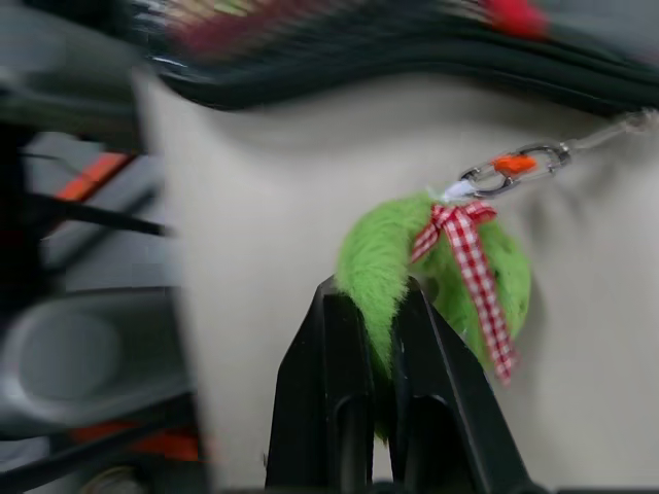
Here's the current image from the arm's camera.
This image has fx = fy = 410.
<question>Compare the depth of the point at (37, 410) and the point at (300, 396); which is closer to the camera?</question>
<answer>point at (300, 396)</answer>
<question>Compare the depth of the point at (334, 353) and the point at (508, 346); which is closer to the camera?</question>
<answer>point at (334, 353)</answer>
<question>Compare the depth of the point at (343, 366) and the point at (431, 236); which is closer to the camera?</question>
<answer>point at (343, 366)</answer>
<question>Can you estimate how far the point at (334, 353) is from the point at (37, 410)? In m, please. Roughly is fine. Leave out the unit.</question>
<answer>0.29</answer>
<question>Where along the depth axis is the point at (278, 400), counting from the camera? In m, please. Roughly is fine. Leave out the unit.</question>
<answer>0.06</answer>
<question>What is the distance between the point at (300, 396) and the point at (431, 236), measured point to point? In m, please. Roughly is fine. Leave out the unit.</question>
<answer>0.05</answer>
